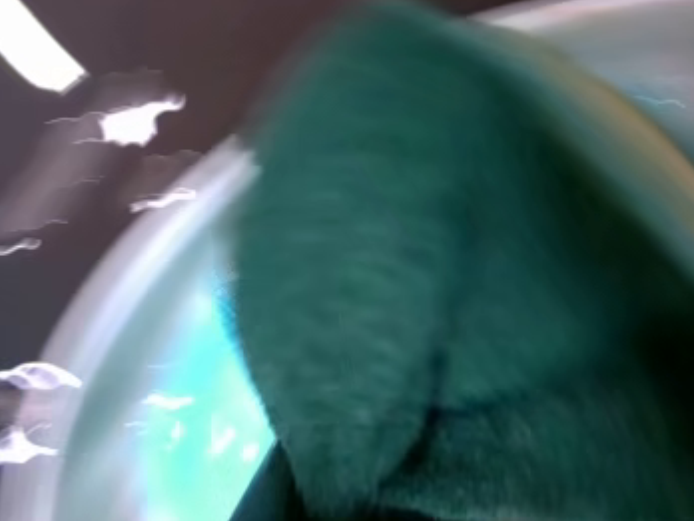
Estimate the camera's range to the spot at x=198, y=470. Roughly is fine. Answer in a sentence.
From where the picture was taken, the spot at x=198, y=470 is about 12 cm away.

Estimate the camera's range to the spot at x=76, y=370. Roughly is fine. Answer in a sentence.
From where the picture was taken, the spot at x=76, y=370 is about 11 cm away.

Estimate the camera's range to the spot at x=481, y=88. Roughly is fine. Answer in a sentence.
From where the picture was taken, the spot at x=481, y=88 is about 10 cm away.

